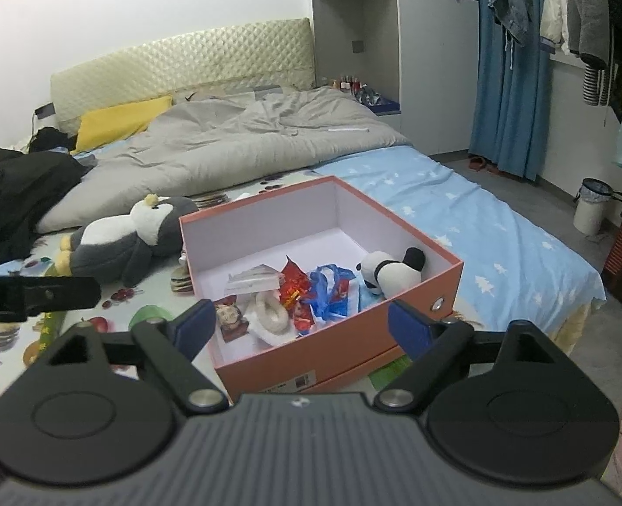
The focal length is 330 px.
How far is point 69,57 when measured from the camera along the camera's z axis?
4.716 feet

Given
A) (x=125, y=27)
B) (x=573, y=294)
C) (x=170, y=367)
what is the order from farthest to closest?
(x=125, y=27), (x=573, y=294), (x=170, y=367)

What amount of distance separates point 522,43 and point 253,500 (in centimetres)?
156.3

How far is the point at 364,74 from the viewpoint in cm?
210.8

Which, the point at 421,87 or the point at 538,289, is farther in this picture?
the point at 421,87

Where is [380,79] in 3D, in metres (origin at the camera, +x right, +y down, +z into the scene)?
(0.487, -1.182, 1.980)

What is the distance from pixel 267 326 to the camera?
1.459ft

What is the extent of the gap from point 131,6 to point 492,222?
2324 millimetres

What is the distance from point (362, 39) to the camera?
1.961m

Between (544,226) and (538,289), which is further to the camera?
(544,226)

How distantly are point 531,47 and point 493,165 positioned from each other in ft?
3.326

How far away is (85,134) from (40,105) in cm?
64.0

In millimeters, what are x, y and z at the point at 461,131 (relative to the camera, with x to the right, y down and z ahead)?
(1159, -903, 2177)

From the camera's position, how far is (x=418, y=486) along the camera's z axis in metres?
0.037

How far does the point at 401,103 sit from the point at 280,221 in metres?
1.678

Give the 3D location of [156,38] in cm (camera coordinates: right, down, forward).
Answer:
(-101.4, -137.9, 161.0)

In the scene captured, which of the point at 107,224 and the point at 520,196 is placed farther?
the point at 520,196

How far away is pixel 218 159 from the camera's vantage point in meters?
0.851

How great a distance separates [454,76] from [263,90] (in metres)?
1.328

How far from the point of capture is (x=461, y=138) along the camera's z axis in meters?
2.217

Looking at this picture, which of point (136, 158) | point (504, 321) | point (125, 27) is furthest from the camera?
point (125, 27)

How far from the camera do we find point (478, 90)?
6.461ft

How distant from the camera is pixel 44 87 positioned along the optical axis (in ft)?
4.784
